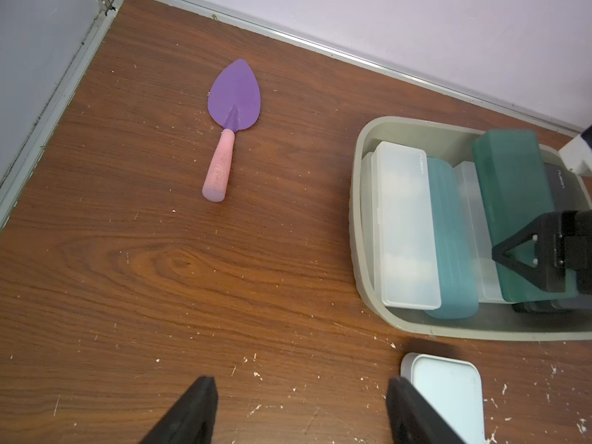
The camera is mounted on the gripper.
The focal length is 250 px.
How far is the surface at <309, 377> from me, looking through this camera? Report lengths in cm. 27.7
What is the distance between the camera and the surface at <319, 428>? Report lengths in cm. 26.1
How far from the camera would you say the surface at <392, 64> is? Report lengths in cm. 48.0
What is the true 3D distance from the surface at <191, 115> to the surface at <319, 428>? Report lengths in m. 0.410
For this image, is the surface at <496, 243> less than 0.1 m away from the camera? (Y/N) N
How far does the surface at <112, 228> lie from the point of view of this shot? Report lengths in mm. 299
